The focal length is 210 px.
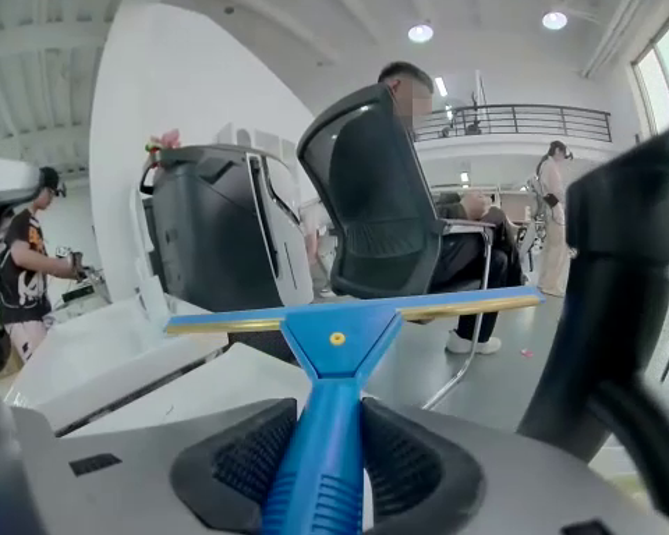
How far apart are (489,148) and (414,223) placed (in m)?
6.000

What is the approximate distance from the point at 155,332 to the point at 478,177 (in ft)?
22.823

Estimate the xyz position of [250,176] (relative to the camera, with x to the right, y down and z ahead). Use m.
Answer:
(-0.363, -0.407, 0.866)

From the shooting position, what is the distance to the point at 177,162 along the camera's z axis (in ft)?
2.173

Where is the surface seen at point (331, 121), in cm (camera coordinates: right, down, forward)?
(-0.7, -39.5, 52.5)

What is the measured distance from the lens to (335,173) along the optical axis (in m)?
0.667

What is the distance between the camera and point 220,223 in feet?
2.574

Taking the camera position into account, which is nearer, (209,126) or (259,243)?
(259,243)

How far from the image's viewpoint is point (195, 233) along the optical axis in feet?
2.391

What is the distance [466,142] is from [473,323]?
567.0cm

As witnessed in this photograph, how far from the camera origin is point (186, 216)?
0.711 meters

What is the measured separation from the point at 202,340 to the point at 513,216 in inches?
267.15

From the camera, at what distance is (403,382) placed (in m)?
0.836

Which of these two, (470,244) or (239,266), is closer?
(470,244)

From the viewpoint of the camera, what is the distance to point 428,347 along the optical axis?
1079 mm

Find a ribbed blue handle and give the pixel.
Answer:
(319, 474)

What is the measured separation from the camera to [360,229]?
0.738 meters

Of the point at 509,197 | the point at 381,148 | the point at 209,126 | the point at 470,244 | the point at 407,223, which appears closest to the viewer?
the point at 381,148

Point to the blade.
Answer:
(351, 311)

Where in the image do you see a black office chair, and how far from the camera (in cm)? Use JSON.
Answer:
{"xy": [385, 209], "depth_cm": 60.6}
